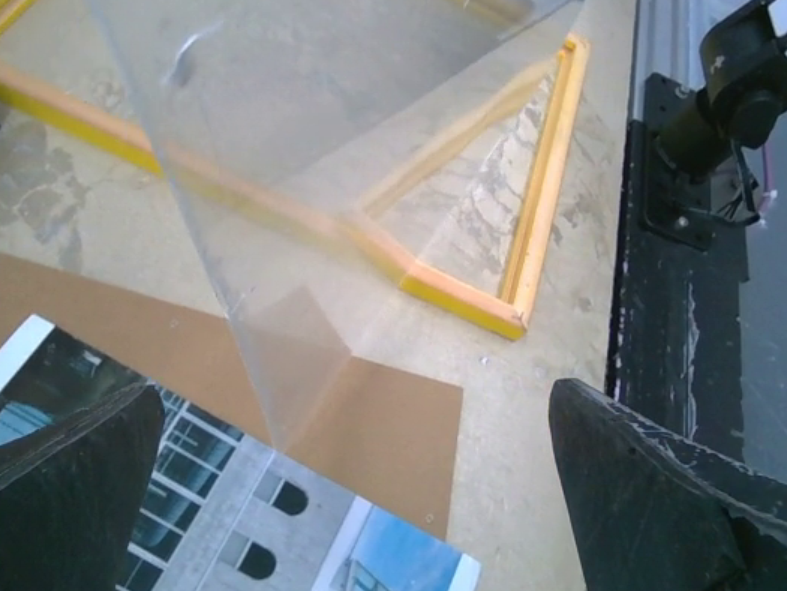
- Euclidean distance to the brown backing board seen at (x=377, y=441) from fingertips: 26.1 centimetres
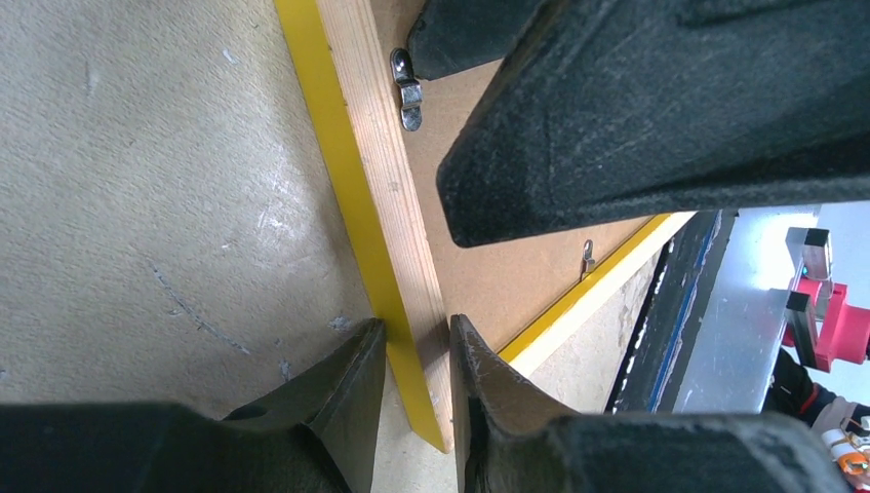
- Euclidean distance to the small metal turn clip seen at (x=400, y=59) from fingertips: 8.4 centimetres
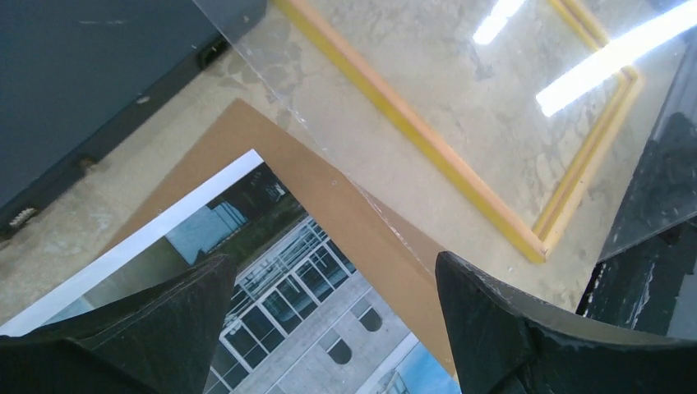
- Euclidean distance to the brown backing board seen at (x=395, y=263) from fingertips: 18.8 centimetres
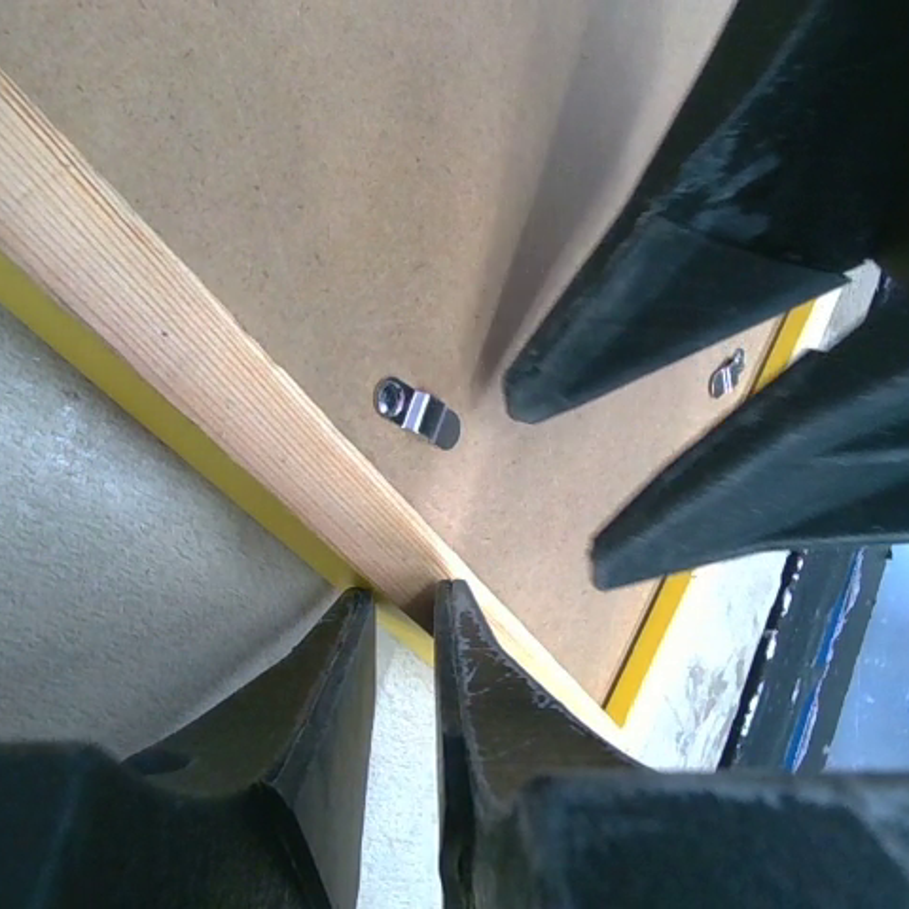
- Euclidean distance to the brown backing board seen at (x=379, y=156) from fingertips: 7.8 centimetres
